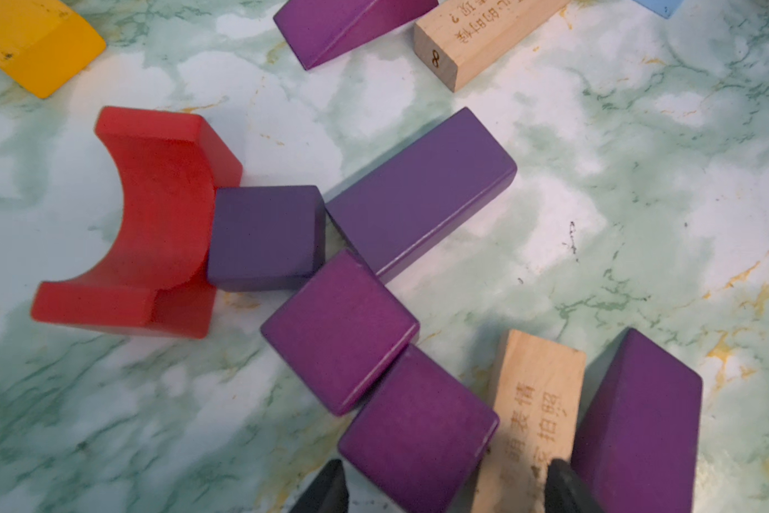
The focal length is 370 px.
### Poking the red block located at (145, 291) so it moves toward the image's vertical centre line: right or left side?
left

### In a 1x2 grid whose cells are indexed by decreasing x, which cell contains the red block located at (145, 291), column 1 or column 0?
column 1

